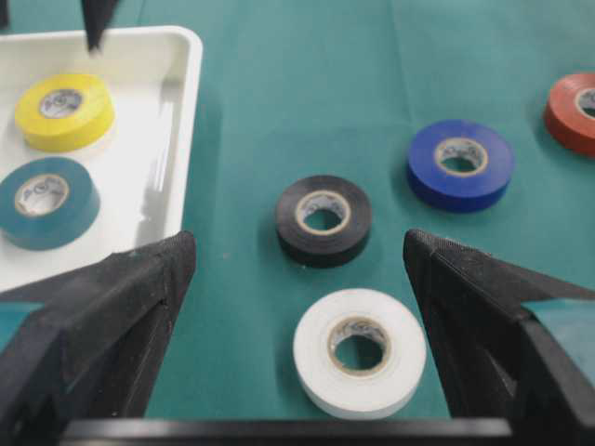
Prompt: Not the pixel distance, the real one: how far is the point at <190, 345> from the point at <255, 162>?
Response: About 15.7 centimeters.

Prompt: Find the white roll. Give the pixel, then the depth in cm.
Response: <361, 351>, 36.2 centimeters

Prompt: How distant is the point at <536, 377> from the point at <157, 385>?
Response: Somewhere around 30.1 centimeters.

